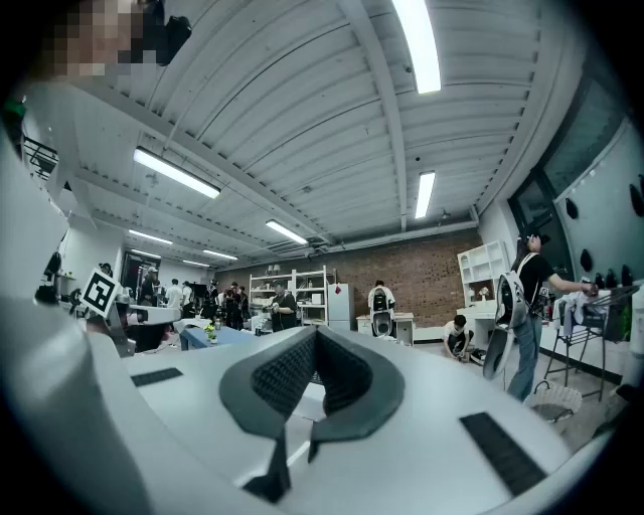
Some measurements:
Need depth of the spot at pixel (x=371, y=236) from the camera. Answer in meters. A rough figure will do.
4.18 m
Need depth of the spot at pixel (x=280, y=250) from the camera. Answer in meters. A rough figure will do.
4.70 m
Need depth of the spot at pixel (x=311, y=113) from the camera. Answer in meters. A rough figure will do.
1.19 m
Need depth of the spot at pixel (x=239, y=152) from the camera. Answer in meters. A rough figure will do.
1.58 m
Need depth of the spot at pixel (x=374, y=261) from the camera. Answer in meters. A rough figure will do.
3.88 m
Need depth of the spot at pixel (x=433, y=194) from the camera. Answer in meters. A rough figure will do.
2.33 m
